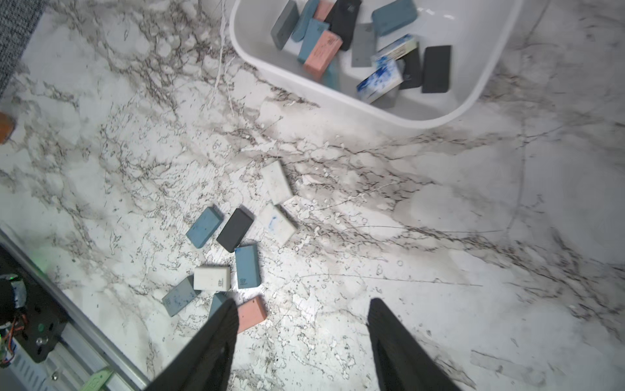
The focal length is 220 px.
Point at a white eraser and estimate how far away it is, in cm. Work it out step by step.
Position in the image: (274, 178)
Opposite edges: (268, 165), (284, 202)
Apparent size = sqrt((284 - 268)^2 + (202 - 165)^2) = 40 px
Real size: about 4.5 cm
Distance from the camera = focal length * real size / apparent size = 220 * 4.5 / 40 = 24.8 cm
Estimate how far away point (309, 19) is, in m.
0.263
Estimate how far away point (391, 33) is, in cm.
25.6
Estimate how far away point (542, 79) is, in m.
0.222
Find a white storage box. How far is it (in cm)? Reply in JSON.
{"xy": [474, 25], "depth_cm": 22.1}
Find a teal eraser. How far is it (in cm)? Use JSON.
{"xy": [246, 254], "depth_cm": 25.9}
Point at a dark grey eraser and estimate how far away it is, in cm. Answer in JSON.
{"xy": [283, 27], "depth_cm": 26.7}
